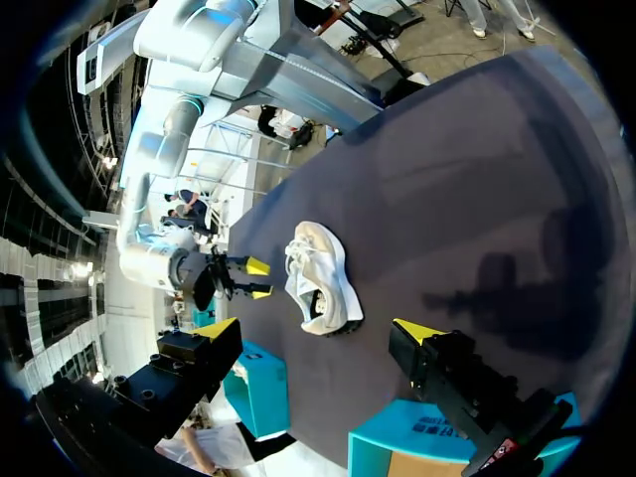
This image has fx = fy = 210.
**Question:** From this vantage point, how far off is the surface at column 161, row 146, in mm? Use a full sentence.
**Answer:** The surface at column 161, row 146 appears at a camera distance of 431 millimetres.

**Question:** What distance is the surface at column 151, row 314 from the camera at, in mm? Use a full sentence.
**Answer:** The surface at column 151, row 314 lies at roughly 5230 millimetres from the camera.

**Question:** dist the surface at column 231, row 243 to the surface at column 342, row 413, in mm? Use a full sentence.
**Answer:** Measured point to point, the surface at column 231, row 243 and the surface at column 342, row 413 are 1067 millimetres apart.

**Question:** Depth order question: does the surface at column 179, row 265 come after the surface at column 224, row 175 going away from the camera?
**Answer:** no

**Question:** The surface at column 186, row 198 — depth, in mm? Use a full sentence.
**Answer:** The camera depth at the surface at column 186, row 198 is 3092 millimetres.

